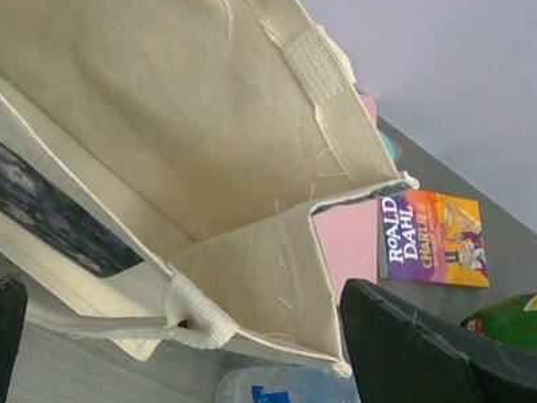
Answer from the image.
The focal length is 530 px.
Bucketing x into two bins where bin 0 is the left half, which does the part of the bag located at 106,86 fall in, column 0 or column 1?
Options: column 1 | column 0
-> column 0
To back away from the bag located at 106,86, should the gripper move toward the left or right side of the image?
Options: left | right
-> right
